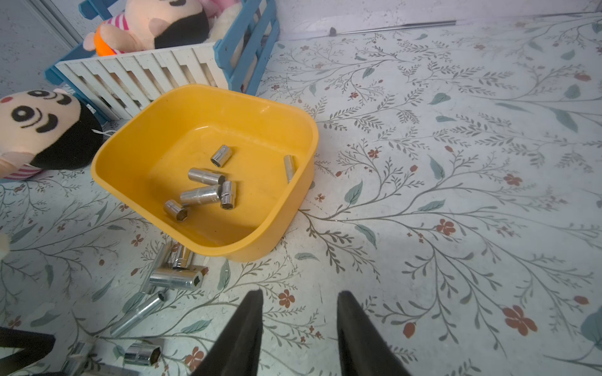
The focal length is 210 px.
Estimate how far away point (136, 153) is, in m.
0.281
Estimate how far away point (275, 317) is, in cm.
18.7
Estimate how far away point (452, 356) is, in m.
0.156
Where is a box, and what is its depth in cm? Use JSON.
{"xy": [208, 107], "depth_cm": 30.7}
